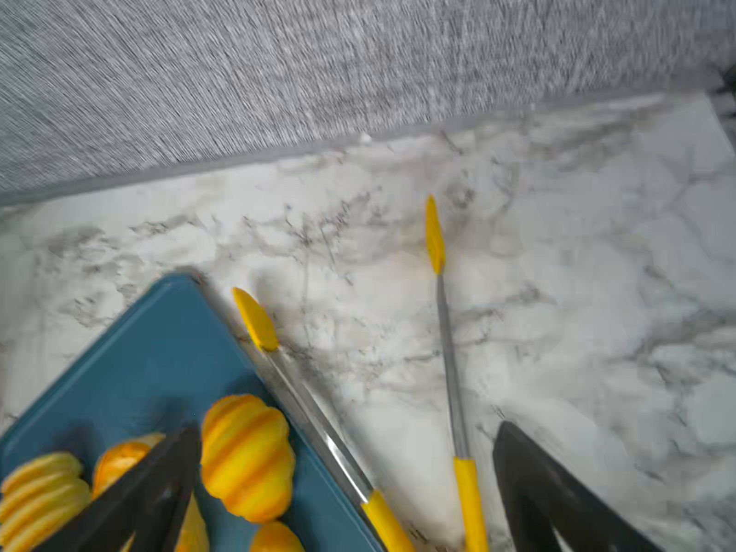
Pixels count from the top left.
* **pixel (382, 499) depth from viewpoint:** 23 centimeters.
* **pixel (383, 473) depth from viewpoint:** 25 centimeters.
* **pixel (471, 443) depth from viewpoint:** 24 centimeters.
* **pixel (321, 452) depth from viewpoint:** 26 centimeters.
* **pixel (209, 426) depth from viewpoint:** 24 centimeters.
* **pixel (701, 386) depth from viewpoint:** 23 centimeters.
